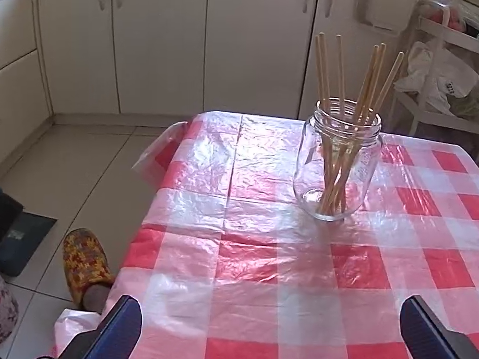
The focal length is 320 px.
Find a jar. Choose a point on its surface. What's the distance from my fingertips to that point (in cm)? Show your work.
Where the fingertips would meet: at (268, 292), depth ~ 13.1 cm
Jar: at (339, 152), depth ~ 29.6 cm
Ahead = object depth - fingertip depth = 29.6 - 13.1 = 16.5 cm
Right of the fingertips ~ 6.7 cm
Down from the fingertips ~ -8.8 cm
Total distance = sqrt(ahead**2 + right**2 + down**2) = sqrt(16.5**2 + 6.7**2 + (-8.8)**2) = 19.9 cm
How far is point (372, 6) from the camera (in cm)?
80.6
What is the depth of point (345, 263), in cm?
30.8
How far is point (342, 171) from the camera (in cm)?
31.2
